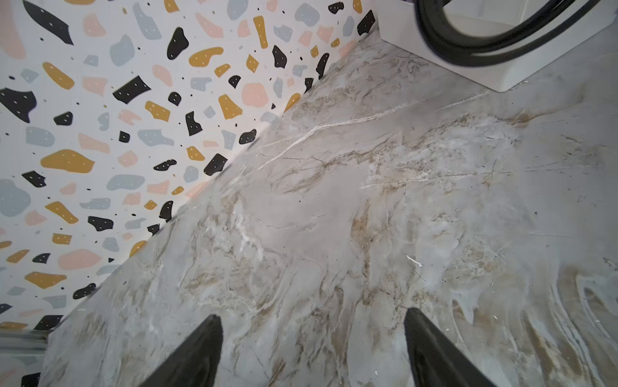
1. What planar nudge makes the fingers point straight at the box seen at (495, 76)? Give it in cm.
Right by 25.3 centimeters, up by 9.6 centimeters
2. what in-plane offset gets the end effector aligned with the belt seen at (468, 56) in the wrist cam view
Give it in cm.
Right by 23.2 centimeters, up by 12.0 centimeters
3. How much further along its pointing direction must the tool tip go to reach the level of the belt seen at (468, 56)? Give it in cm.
29.9 centimeters
